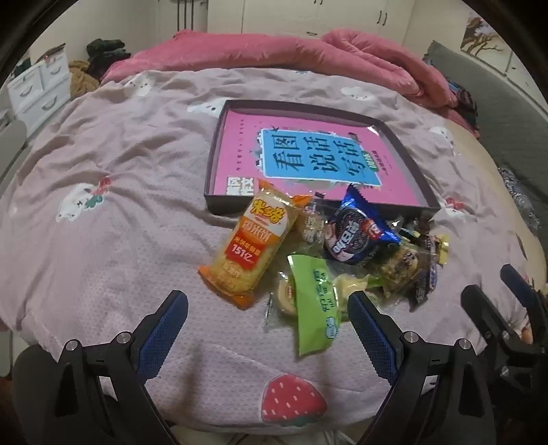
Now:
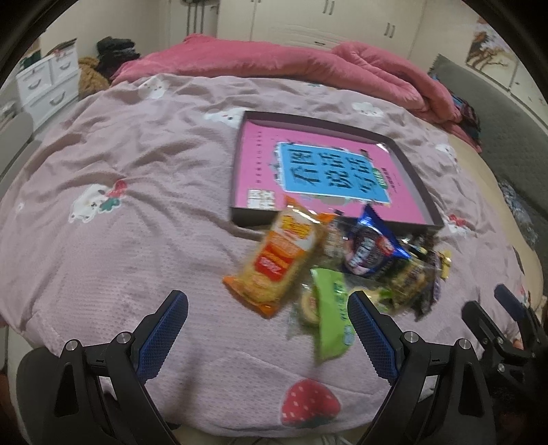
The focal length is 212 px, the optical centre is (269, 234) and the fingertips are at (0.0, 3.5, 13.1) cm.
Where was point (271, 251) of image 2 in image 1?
[242, 237]
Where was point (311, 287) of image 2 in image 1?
[289, 275]
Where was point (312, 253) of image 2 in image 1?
[285, 238]
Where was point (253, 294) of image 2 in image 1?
[226, 284]
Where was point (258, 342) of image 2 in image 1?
[234, 335]
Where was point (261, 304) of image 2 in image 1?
[234, 294]
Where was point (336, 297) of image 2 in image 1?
[317, 286]
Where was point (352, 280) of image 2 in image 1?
[336, 268]
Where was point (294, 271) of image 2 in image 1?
[267, 259]
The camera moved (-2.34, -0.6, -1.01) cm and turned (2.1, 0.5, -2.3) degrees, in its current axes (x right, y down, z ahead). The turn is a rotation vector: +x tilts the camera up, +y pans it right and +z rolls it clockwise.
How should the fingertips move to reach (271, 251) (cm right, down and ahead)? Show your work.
In image 1: (242, 237)
Lens distortion: small
With the camera's turn undone = (242, 237) rotated by (-2.1, -0.5, 2.3) degrees = (240, 244)
Parallax in x = 240 - 271 = -31 px
Pixels from centre = 240 - 269 = -29 px
Depth = (focal length * move right - pixels from centre * move ahead) / parallax = (212 * (-2.34) - (-29) * (-1.01)) / (-31) = (-496.08 - 29.29) / (-31) = -525.37 / (-31) = 16.9 cm
Right of the camera = (x - centre x) * depth / focal length = (271 - 269) * 16.9 / 212 = 0.2 cm
Down from the camera = (y - centre y) * depth / focal length = (251 - 234) * 16.9 / 212 = 1.4 cm
From the fingertips = (right, down, depth) - fingertips = (0.2, 1.4, 16.9) - (0.0, 3.5, 13.1) = (0.2, -2.1, 3.8) cm
Would the fingertips close on that exact spot? no
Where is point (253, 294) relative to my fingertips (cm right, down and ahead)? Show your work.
In image 1: (226, 284)
Lens distortion: small
With the camera's turn undone = (226, 284) rotated by (-2.1, -0.5, 2.3) degrees = (222, 291)
Parallax in x = 222 - 253 = -31 px
Pixels from centre = 222 - 269 = -47 px
Depth = (focal length * move right - pixels from centre * move ahead) / parallax = (212 * (-2.34) - (-47) * (-1.01)) / (-31) = (-496.08 - 47.47) / (-31) = -543.55 / (-31) = 17.5 cm
Right of the camera ≈ -1.4 cm
Down from the camera ≈ 5.1 cm
From the fingertips = (right, down, depth) - fingertips = (-1.4, 5.1, 17.5) - (0.0, 3.5, 13.1) = (-1.4, 1.6, 4.4) cm
Would the fingertips close on that exact spot? no
